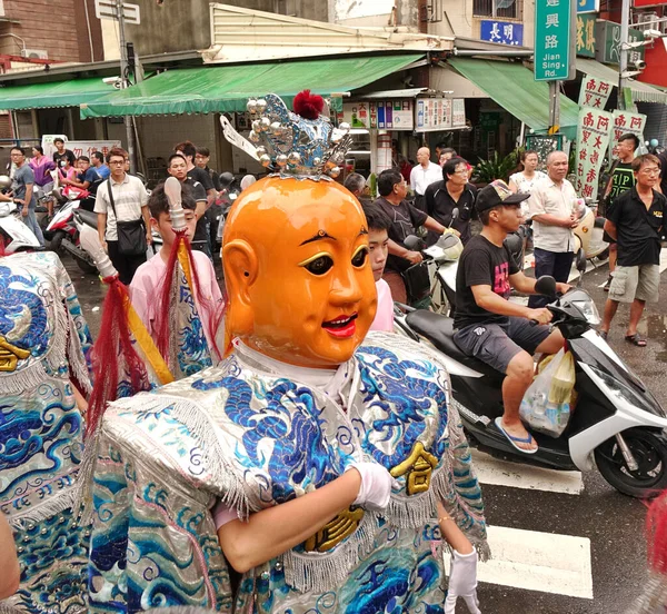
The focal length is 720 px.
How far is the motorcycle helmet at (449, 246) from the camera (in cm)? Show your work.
Endpoints: (443, 234), (458, 258)
Actual span ≈ 20.9 cm
Apparent span = √((458 - 443)² + (258 - 234)²) = 28 px
Distance from the camera = focal length · actual span / apparent span = 720 · 20.9 / 28 = 537.4 cm
